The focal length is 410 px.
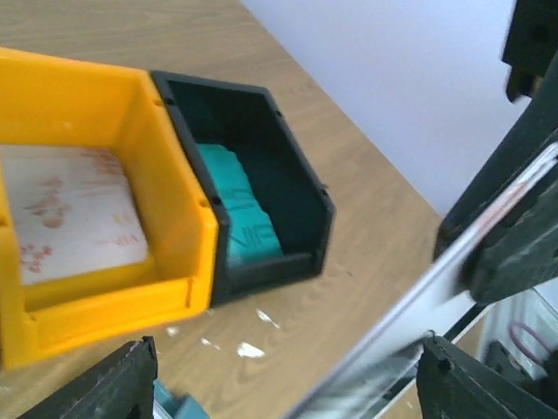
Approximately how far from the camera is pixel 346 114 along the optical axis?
679 mm

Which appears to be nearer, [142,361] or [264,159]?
[142,361]

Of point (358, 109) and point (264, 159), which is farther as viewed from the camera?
point (358, 109)

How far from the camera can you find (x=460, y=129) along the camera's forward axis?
60.4 cm

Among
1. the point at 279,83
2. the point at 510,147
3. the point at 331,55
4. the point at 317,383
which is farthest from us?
the point at 331,55

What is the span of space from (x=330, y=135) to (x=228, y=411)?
399 mm

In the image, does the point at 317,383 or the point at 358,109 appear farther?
the point at 358,109

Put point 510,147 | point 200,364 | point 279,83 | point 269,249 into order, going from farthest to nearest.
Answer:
point 279,83 → point 269,249 → point 200,364 → point 510,147

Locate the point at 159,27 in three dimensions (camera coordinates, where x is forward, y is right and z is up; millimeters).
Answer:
(490, -143, 219)

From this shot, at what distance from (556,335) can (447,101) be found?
1.308 ft

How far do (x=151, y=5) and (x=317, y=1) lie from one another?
26.4cm

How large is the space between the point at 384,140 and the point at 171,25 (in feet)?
1.20

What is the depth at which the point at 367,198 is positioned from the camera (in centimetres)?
53.4

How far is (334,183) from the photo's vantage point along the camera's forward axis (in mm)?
509

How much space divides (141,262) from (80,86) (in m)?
0.13

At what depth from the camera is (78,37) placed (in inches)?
15.87

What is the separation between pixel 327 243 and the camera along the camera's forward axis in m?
0.35

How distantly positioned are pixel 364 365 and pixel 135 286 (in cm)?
23.8

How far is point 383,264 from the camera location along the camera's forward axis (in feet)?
1.55

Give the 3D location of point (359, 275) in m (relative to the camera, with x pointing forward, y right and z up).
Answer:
(0.436, 0.087, -0.072)

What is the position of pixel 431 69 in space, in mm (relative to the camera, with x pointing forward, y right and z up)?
(592, 223, 204)

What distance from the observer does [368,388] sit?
0.09 meters

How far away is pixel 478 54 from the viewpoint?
0.55 metres
